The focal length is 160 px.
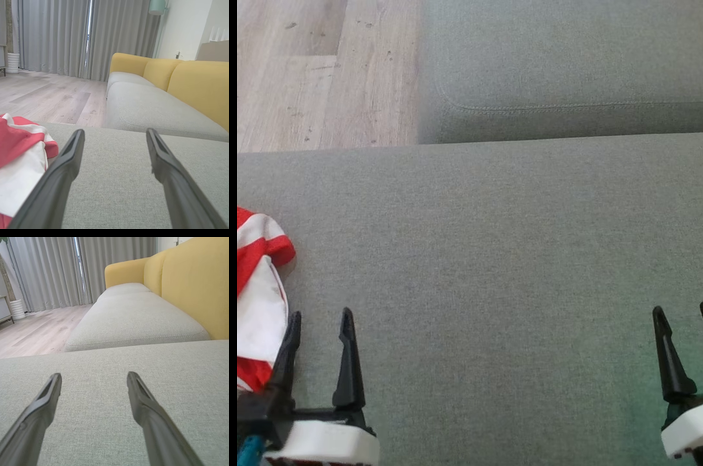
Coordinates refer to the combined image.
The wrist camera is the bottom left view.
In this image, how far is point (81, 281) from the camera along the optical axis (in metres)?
3.531

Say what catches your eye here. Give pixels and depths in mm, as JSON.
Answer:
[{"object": "sofa", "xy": [137, 319], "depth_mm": 717}]

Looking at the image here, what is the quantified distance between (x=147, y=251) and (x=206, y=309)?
3156 mm

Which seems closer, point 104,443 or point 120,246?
point 104,443

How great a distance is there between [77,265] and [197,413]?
12.462 feet

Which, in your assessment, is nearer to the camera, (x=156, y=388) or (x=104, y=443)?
(x=104, y=443)

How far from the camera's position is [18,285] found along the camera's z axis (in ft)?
11.584

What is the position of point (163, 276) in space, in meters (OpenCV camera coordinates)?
(0.404, -0.624, 1.466)

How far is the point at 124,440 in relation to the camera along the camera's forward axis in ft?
0.618

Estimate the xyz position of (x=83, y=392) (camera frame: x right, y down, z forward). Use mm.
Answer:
(-53, 70, 267)

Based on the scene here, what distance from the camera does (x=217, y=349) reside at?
0.394m

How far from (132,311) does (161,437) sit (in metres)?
0.798

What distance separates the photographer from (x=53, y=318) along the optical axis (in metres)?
2.723

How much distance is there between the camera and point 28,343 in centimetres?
172.2

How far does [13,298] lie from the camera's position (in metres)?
3.003

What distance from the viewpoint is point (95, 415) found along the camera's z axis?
221 millimetres

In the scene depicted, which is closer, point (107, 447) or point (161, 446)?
point (161, 446)

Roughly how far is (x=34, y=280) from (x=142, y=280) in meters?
2.413
